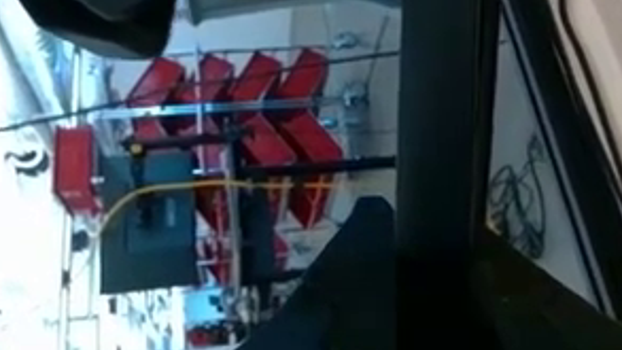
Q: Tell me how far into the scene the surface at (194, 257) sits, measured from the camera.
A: 97.4 in
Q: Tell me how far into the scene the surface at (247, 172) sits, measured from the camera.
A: 104.8 in
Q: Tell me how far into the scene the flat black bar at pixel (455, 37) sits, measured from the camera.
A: 3.1 in
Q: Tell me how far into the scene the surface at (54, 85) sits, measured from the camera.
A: 136.8 in
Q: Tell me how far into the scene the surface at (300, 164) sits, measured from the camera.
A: 112.4 in
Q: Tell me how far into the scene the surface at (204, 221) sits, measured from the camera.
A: 100.6 in
